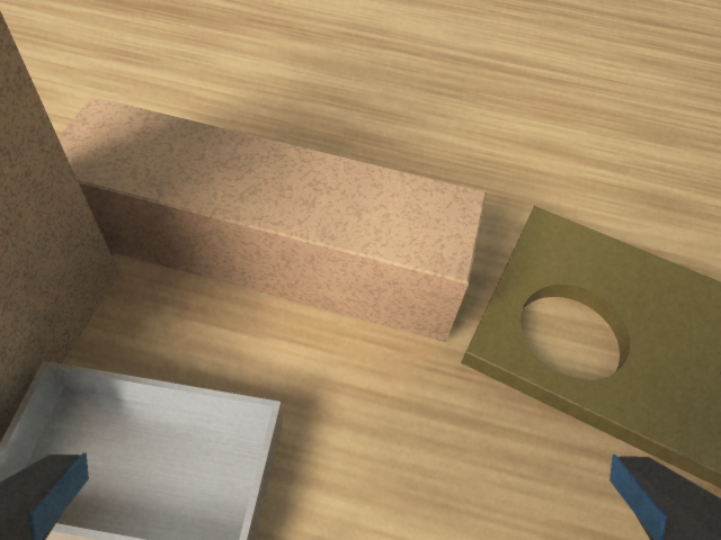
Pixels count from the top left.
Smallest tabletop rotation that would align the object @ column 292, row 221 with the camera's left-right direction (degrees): 15°
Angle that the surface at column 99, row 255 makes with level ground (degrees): 90°
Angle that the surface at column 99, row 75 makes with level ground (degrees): 0°
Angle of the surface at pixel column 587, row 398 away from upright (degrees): 90°
